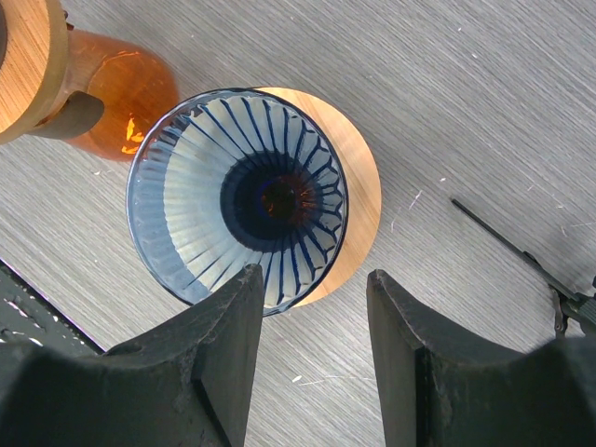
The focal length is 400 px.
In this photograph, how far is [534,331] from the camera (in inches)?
11.51

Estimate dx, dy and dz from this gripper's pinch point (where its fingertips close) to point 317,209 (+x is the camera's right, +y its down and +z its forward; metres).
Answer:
(0.004, -0.027, 0.062)

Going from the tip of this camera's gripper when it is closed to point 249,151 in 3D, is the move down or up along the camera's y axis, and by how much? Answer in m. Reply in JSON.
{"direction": "up", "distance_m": 0.057}

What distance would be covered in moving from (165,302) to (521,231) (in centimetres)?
28.6

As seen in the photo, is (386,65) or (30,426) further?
(386,65)

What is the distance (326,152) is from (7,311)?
344mm

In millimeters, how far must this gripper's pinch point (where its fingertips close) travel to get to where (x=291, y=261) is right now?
53

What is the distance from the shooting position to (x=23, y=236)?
0.355m

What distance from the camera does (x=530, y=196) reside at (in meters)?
0.285

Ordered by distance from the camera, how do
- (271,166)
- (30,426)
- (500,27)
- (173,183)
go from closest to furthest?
(30,426)
(173,183)
(271,166)
(500,27)

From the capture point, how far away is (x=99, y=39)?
268 mm

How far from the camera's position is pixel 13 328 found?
1.190 feet

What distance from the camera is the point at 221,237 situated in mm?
217

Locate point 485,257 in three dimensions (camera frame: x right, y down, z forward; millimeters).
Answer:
(141, 26, 294)

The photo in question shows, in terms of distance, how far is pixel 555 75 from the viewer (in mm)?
275

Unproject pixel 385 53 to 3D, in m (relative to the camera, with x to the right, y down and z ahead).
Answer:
(0.064, -0.125, 0.294)

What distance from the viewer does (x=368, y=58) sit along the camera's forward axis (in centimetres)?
29.6

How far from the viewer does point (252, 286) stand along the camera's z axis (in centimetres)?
12.9

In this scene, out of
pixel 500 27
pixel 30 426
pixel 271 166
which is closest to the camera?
pixel 30 426

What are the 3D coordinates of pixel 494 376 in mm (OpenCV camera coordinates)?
(22, 17, 44)

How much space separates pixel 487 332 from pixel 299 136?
0.722ft

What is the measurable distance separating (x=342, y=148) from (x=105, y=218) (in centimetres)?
22.6

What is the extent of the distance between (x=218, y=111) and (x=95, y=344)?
0.890 ft

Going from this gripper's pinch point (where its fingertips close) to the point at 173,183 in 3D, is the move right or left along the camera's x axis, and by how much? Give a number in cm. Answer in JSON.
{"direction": "left", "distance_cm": 6.5}

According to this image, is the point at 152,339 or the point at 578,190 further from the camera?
the point at 578,190

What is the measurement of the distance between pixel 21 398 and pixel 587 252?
0.341 m
